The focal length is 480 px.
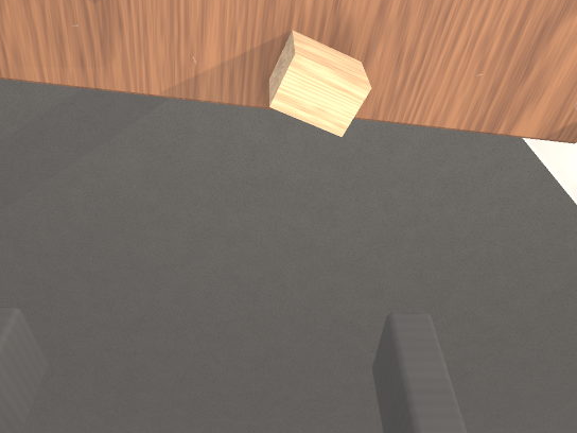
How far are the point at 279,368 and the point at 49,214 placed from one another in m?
1.047

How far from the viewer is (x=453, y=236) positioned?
151.4 centimetres

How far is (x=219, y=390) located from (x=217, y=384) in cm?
4.0

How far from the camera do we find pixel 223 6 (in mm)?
251

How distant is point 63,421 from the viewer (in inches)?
83.93

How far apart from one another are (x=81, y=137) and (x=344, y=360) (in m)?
1.260

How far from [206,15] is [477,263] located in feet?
4.952

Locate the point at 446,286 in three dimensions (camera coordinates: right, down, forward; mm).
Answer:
(528, 235, 1650)

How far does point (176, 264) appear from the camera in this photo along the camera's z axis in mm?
1549

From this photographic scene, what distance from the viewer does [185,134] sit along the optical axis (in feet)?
4.144

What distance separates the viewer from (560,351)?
6.226ft

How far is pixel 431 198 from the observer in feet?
4.668

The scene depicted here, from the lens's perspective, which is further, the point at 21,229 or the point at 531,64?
the point at 21,229

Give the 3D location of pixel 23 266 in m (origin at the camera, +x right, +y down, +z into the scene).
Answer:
(-0.863, 0.164, 1.532)

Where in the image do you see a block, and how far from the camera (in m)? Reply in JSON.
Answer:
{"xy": [317, 84], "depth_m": 0.242}

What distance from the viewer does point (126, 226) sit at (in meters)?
1.445
